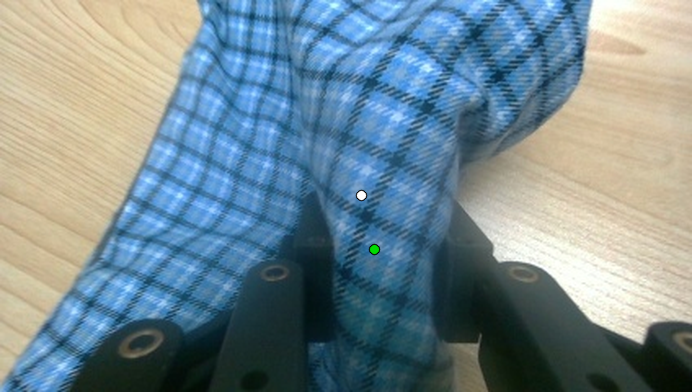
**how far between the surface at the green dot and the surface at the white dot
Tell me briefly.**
approx 1.1 cm

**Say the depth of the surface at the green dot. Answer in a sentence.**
I'd estimate 7.2 cm.

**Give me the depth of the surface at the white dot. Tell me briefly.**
7.2 cm, roughly.

